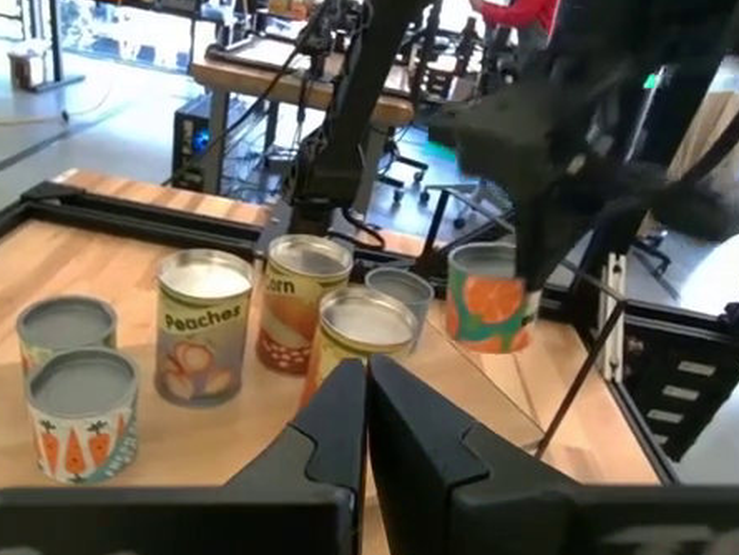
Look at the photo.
Q1. Work out how far pixel column 668, row 404 is from pixel column 462, row 421. Give it in centimeters. Round it.
A1. 81

Q2. how far away is the teal label located at column 492, row 298 from the camera in this shot
Give it in centimeters. Round it.
A2. 38

Q3. I'd like the distance from the camera to pixel column 673, row 265. Give it in centimeters. Round it.
A3. 347

Q4. How far off is pixel column 668, row 404 from whoever took this picture? Give it in centimeters. Round it.
A4. 77

Q5. Tell me how far into the scene pixel column 570, row 70 sits, measured from the camera. Give it in centimeters. Round it.
A5. 28

Q6. How far apart are pixel column 570, row 70 and the teal label located at column 492, row 298 in real space, point to point? Give it in centimeters. Round it.
A6. 15

